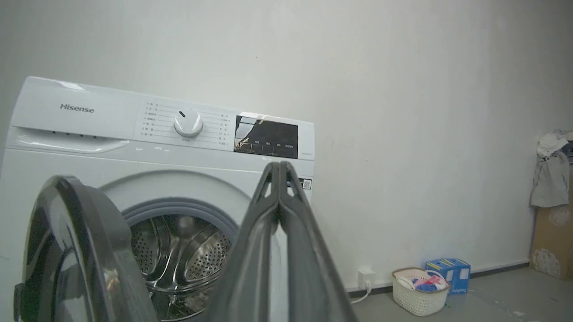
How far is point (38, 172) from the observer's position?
0.368 m

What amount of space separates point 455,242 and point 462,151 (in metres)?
0.607

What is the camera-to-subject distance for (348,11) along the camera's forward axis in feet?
3.755

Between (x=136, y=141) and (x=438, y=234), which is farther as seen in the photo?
(x=438, y=234)

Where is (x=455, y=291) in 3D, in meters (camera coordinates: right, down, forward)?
(1.073, 0.848, 1.317)

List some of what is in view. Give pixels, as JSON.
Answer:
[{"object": "door", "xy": [76, 250]}]

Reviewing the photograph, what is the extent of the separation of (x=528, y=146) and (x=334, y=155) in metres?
1.620

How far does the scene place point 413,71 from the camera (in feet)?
4.114

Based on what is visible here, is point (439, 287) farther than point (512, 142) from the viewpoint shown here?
No

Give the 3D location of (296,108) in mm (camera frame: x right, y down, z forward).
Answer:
(59, -240, 1097)

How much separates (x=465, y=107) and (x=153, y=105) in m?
1.713

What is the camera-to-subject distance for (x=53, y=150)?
14.89 inches

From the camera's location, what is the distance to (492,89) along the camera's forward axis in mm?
1416

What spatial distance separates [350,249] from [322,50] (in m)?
1.097

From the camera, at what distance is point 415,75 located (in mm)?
1258

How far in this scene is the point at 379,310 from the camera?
1.151 m

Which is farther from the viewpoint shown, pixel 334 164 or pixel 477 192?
pixel 477 192

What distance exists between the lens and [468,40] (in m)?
1.348
